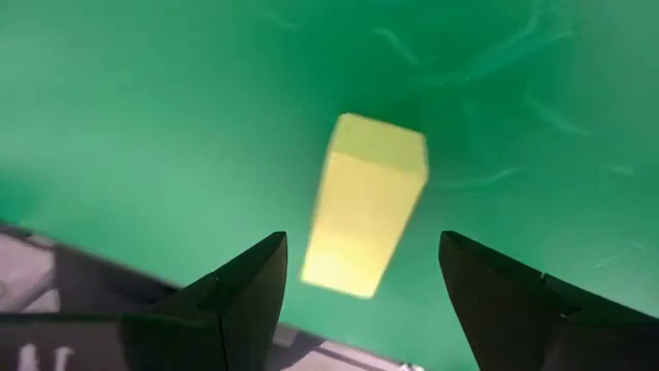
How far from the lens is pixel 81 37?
13.0 cm

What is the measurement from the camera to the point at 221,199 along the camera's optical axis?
169 mm

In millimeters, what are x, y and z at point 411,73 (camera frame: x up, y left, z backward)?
(38, -26, -111)

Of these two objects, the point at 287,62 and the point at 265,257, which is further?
the point at 287,62

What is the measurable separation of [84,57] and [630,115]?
199 mm

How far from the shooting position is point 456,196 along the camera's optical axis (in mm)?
137

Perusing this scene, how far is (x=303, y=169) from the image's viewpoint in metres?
0.15

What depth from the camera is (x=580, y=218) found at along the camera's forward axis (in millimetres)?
131

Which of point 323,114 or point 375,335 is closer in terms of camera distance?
point 323,114

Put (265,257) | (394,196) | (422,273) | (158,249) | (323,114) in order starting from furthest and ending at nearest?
1. (158,249)
2. (422,273)
3. (323,114)
4. (394,196)
5. (265,257)

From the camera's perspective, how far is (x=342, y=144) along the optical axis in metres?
0.11

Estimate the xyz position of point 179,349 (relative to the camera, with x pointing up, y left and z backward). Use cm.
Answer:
(-2.2, 2.1, -4.6)

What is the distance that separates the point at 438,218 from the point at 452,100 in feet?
0.18

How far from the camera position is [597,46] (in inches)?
3.76

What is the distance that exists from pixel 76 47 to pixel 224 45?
2.59 inches

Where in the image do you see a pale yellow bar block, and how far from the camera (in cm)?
(367, 201), 11.1 cm

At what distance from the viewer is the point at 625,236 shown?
13.1cm

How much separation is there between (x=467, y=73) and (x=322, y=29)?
49mm
